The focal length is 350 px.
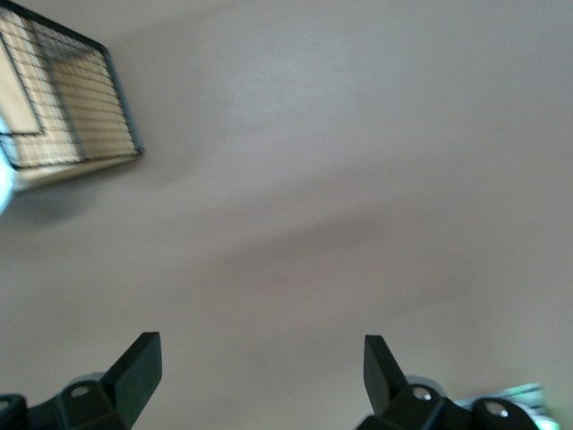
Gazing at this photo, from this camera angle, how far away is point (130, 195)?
0.544 metres

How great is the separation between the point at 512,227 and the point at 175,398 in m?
0.646

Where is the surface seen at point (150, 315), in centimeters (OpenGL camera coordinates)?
(-23.7, -17.1, -59.2)

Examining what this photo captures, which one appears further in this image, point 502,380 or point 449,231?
point 502,380

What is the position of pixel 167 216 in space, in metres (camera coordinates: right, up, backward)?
(-0.192, 0.000, -0.549)

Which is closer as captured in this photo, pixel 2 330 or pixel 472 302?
pixel 472 302

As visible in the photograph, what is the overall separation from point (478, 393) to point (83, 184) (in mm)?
757

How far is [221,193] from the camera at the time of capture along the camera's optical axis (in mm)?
537

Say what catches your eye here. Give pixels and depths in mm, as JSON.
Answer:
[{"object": "tray", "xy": [63, 107], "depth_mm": 383}]

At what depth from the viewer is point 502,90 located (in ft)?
1.602

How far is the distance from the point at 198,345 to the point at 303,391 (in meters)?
0.205

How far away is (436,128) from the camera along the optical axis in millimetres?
504

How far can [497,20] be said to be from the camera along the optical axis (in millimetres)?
467

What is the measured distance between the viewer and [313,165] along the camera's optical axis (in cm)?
52.2

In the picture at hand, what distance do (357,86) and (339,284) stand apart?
306mm

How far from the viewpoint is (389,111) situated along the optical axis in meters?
0.500

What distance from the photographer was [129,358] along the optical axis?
0.125 metres
